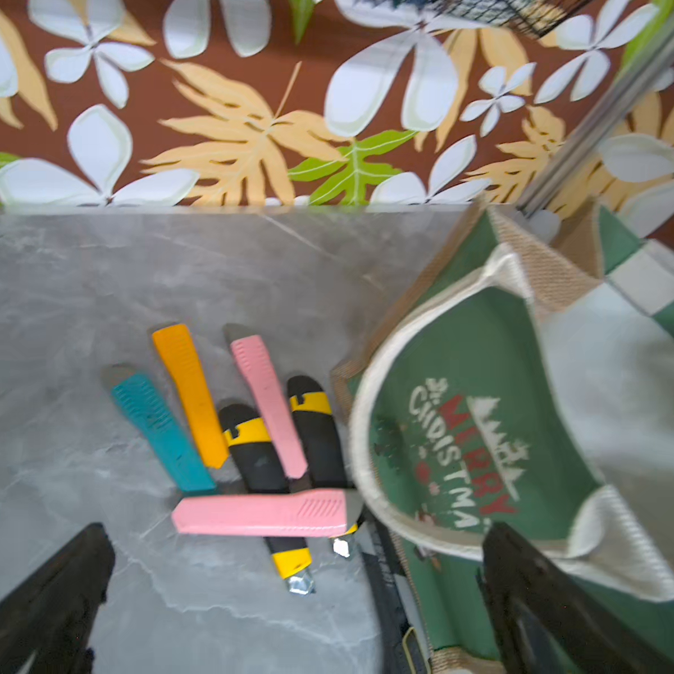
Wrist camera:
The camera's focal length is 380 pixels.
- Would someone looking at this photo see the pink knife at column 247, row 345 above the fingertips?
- Yes.
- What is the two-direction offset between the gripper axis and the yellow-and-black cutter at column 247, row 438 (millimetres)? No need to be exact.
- Left by 43 millimetres; down by 147 millimetres.
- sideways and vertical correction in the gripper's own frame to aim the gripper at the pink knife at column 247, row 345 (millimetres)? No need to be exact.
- Left by 50 millimetres; down by 101 millimetres.
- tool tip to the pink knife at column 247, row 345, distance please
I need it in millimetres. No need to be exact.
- 307 millimetres.
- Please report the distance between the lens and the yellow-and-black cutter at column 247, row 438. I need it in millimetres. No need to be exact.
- 343 millimetres.
